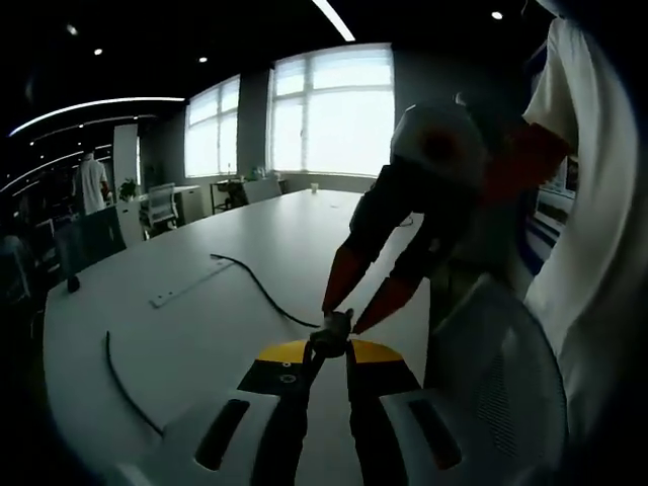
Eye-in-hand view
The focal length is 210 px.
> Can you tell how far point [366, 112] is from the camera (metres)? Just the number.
2.21
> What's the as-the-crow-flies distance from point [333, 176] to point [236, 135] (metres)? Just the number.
1.89
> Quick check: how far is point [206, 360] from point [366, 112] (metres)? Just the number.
2.71
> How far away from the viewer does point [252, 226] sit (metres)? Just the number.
0.99
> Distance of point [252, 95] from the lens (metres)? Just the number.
2.64
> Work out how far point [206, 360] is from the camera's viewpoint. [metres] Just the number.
0.28
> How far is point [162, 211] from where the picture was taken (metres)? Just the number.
2.46
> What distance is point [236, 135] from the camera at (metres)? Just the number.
2.98
